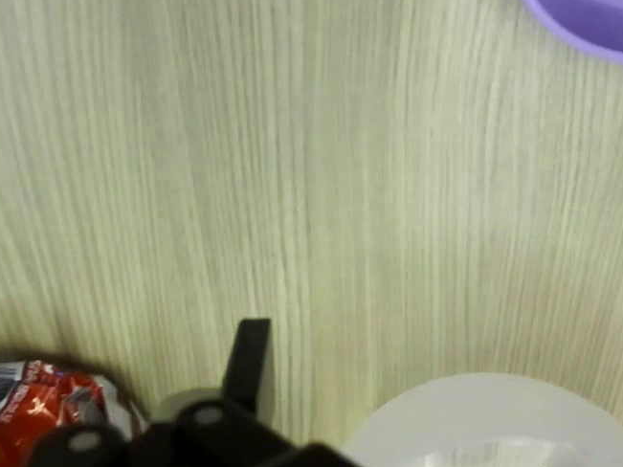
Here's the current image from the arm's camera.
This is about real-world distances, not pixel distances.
A straight line from the spot at pixel x=594, y=233 to the spot at pixel x=30, y=305 would be 29.7 centimetres long.
A straight line from the spot at pixel x=399, y=227 to the spot at pixel x=261, y=200 would be 7.0 centimetres long.
The distance from the camera to the spot at pixel x=594, y=233 is 34.7 centimetres.
Between the spot at pixel x=30, y=305 and the spot at pixel x=386, y=78, the one that comes first in depth is the spot at pixel x=386, y=78.
The distance of the spot at pixel x=386, y=78 from the spot at pixel x=144, y=259 is about 15.3 centimetres.
Seen from the camera, the spot at pixel x=399, y=227 lies at a depth of 34.8 centimetres.
The camera is separated from the spot at pixel x=261, y=200 by 34.2 centimetres.
The z-distance from the camera to the spot at pixel x=577, y=320 is 37.4 centimetres.
